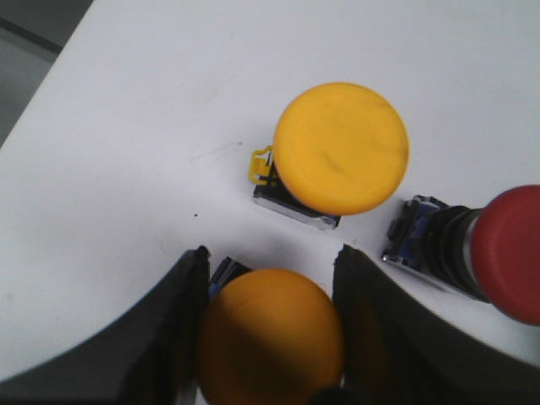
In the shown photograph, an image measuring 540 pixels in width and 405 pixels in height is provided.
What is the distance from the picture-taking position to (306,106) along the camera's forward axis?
0.11 m

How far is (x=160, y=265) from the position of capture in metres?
0.18

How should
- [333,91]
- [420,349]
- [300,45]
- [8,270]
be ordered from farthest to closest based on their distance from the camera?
1. [300,45]
2. [8,270]
3. [333,91]
4. [420,349]

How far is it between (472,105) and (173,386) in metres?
0.18

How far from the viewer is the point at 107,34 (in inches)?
7.41

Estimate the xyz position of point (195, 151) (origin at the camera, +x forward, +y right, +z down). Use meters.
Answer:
(0.185, -0.033, -0.023)

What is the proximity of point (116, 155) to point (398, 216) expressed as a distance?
0.419 feet

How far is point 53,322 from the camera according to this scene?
6.75 inches

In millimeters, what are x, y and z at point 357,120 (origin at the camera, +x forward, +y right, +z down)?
(114, 24, -23)

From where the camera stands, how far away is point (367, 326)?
0.316 feet

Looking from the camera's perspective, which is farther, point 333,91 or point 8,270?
point 8,270

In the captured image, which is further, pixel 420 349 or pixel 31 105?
pixel 31 105

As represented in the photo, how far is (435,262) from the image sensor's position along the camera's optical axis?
15.0 cm

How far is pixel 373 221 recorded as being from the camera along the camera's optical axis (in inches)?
7.42

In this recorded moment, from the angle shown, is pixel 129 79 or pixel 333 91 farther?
pixel 129 79

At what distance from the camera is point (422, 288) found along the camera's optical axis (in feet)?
0.61

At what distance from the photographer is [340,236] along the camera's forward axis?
186 mm

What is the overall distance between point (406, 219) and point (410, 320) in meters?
0.10

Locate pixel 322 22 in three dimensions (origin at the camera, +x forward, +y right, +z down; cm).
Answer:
(19.8, 2.6, -8.7)

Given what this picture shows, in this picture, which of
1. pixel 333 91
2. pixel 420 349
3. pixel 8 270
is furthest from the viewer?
pixel 8 270

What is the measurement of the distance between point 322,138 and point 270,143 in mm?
78

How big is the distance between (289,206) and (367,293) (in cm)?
6.4

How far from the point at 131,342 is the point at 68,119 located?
140mm
